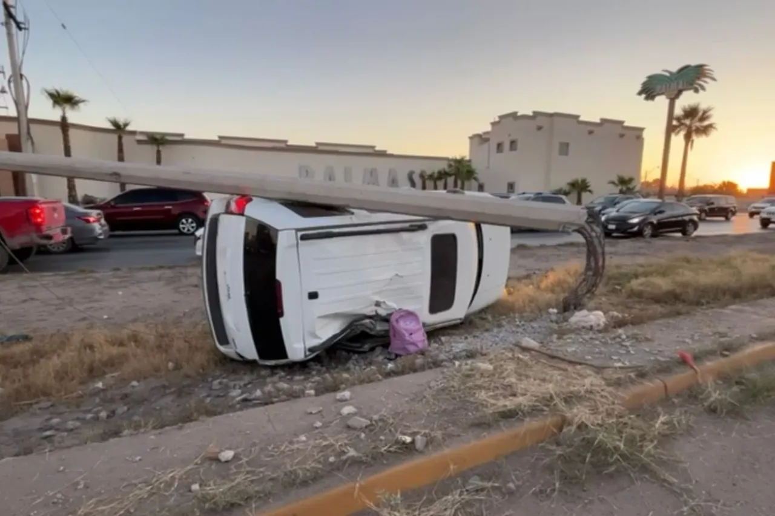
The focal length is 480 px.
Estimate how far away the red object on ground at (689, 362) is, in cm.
422.3
